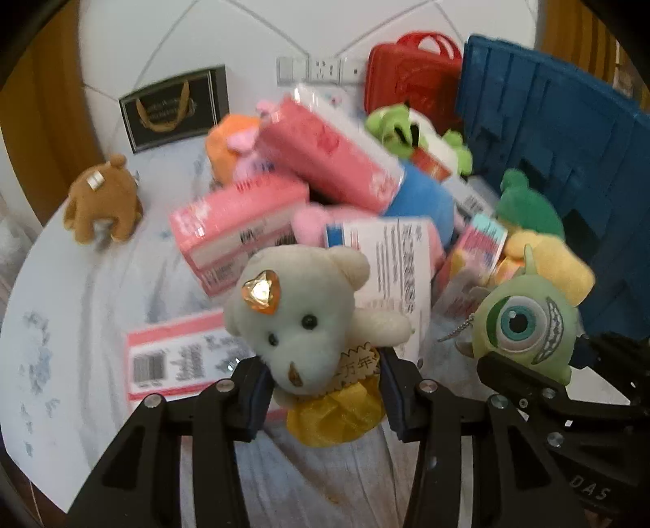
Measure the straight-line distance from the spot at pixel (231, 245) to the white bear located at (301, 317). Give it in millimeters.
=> About 124 mm.
